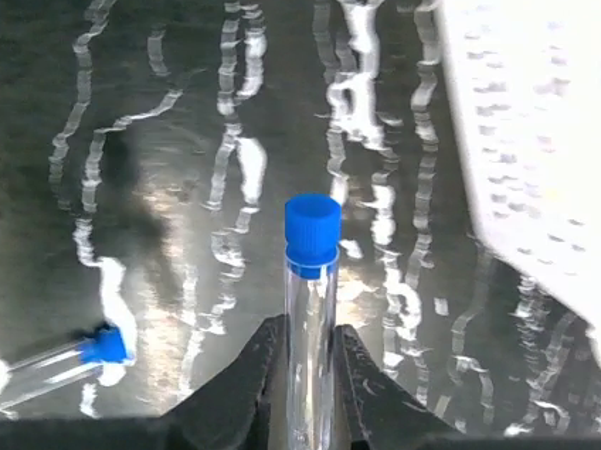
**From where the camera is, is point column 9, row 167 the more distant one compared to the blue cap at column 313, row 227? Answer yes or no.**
yes

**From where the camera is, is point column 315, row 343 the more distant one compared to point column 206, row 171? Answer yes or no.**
no

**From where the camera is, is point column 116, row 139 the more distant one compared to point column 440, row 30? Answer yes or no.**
no

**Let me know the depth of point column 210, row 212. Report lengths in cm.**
22.9 centimeters

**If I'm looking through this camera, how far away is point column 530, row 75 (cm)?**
22.3 centimeters

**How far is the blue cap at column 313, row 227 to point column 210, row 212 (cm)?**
11.8 centimeters

